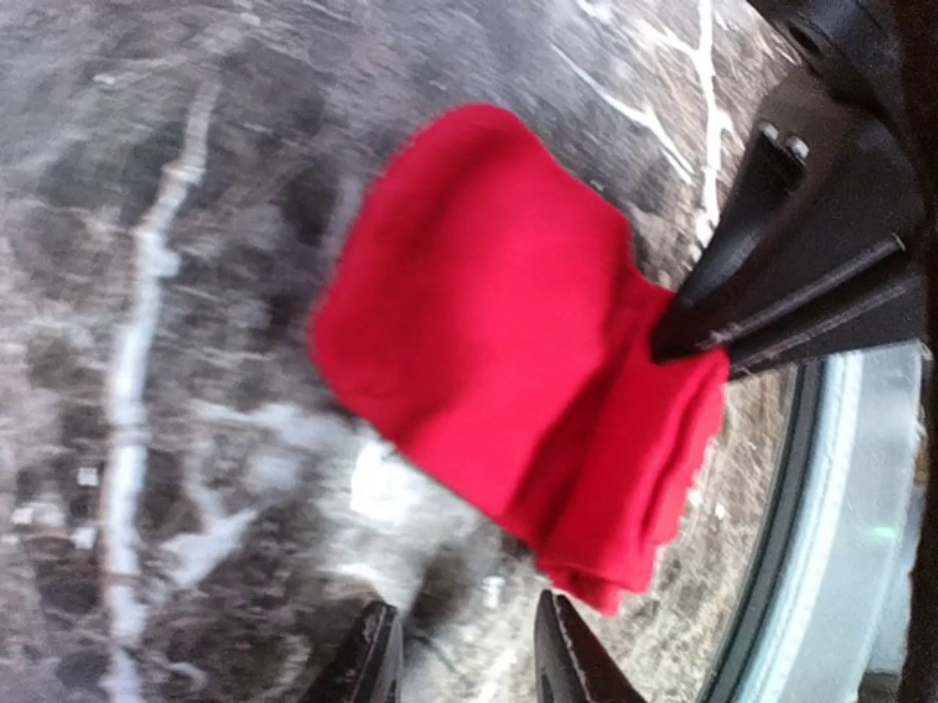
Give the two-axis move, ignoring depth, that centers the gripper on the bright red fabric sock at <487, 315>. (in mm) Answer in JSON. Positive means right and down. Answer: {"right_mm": 4, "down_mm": -49}
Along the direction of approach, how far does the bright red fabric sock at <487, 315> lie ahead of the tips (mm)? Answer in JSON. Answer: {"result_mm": 36}
